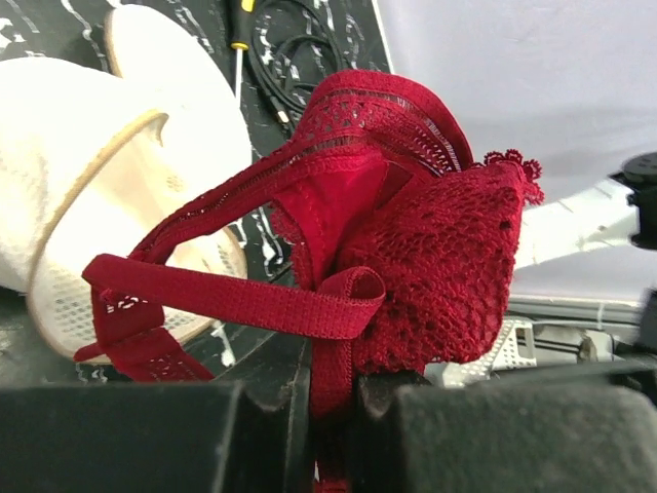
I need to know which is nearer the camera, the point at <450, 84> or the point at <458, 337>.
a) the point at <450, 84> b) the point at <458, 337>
b
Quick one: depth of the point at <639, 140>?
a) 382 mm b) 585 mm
b
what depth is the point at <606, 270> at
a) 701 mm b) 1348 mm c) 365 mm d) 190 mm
a
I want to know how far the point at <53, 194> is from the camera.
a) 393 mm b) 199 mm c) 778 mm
b
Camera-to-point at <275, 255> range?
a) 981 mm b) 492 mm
b
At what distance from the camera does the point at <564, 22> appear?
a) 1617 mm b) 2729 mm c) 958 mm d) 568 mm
d
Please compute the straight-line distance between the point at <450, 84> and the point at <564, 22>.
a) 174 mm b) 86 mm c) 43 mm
a
